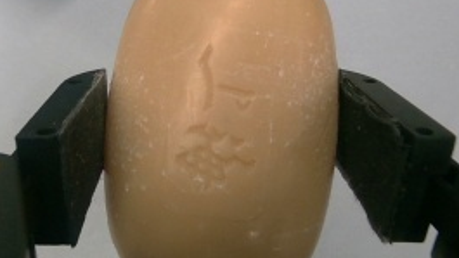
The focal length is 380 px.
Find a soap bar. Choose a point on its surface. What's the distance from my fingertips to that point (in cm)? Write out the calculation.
Where the fingertips would meet: pixel (210, 89), depth ≈ 10.8 cm
Soap bar: pixel (220, 144), depth ≈ 7.9 cm
Forward = object depth − fingertip depth = 7.9 − 10.8 = -2.9 cm
Right of the fingertips ≈ 0.1 cm
Down from the fingertips ≈ 1.3 cm
Distance = √(forward² + right² + down²) = √((-2.9)² + 0.1² + 1.3²) = 3.2 cm
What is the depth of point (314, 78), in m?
0.086
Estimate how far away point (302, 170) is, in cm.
8.3
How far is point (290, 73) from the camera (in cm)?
8.3
